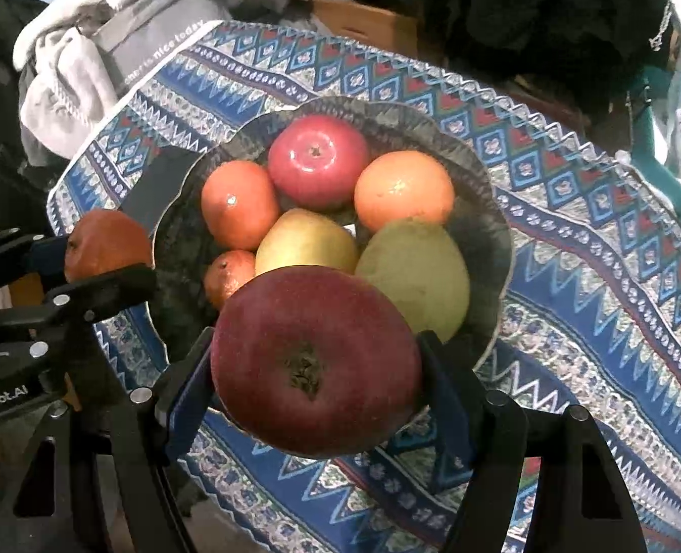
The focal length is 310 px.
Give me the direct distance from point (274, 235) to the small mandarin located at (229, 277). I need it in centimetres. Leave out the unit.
4.2
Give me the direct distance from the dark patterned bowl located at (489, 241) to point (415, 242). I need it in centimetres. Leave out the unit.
5.4
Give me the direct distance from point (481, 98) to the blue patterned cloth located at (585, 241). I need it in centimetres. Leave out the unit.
15.2
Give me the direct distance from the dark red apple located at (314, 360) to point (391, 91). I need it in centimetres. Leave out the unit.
26.0
